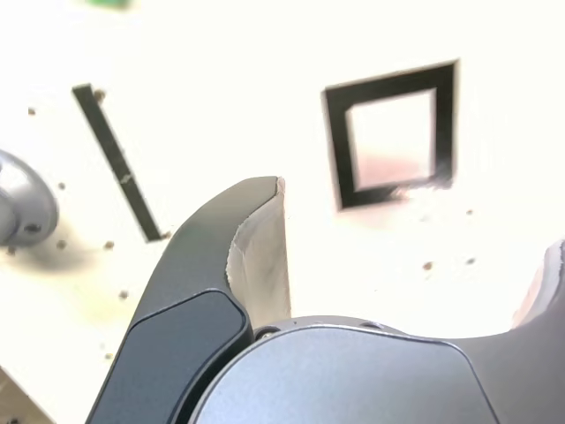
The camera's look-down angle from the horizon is 60°.
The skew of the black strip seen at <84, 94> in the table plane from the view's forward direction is 18°.
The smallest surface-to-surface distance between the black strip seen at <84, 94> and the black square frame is 17.3 cm.
